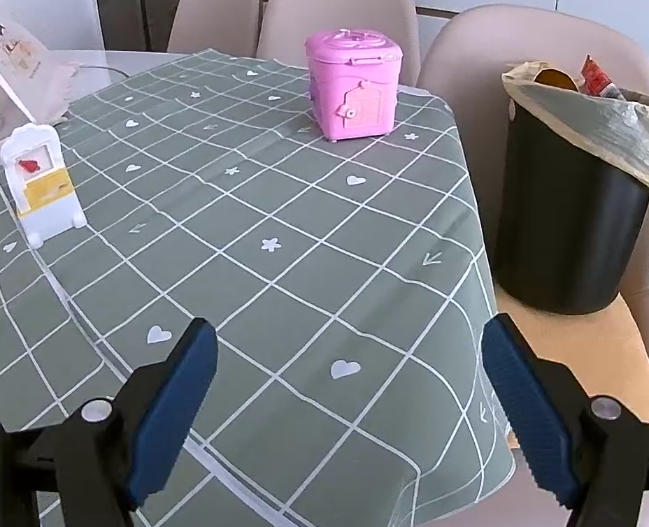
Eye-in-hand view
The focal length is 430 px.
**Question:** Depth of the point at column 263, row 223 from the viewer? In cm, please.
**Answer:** 31.1 cm

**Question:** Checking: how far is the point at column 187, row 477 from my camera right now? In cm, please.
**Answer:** 17.2 cm

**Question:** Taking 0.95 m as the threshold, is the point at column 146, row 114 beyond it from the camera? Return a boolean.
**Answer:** false

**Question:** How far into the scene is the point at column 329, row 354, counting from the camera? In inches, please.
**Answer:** 8.8 in

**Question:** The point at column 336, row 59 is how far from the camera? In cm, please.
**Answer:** 33.8 cm

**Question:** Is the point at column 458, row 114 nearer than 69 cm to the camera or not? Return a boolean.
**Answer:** true

